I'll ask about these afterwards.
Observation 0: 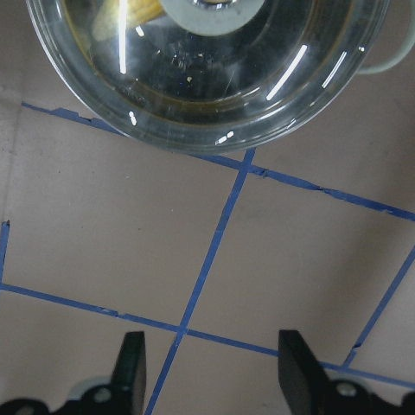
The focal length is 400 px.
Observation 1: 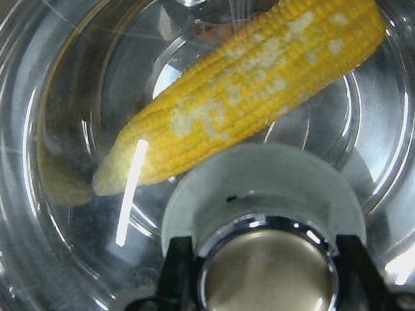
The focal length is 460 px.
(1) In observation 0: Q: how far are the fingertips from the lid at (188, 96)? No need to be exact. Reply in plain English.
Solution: I estimate 27cm.
